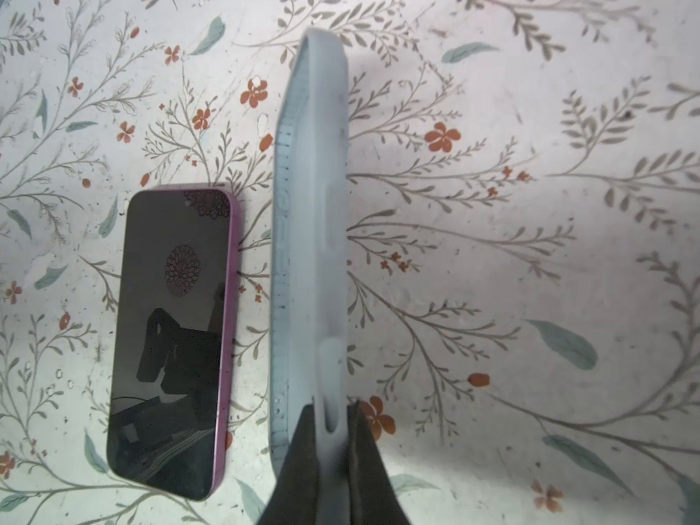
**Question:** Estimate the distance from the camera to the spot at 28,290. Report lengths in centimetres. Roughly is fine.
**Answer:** Approx. 19 centimeters

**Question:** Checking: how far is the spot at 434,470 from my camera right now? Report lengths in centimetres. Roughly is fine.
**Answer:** Approx. 13 centimeters

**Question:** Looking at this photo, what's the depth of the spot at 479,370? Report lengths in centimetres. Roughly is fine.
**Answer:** Approx. 13 centimeters

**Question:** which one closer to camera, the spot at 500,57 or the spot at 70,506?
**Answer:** The spot at 500,57

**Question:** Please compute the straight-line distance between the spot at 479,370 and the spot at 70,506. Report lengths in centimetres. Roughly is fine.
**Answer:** Approx. 24 centimeters

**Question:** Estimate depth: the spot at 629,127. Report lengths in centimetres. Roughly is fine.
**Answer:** Approx. 13 centimeters

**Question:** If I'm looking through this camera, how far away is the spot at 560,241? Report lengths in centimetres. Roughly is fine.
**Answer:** Approx. 13 centimeters

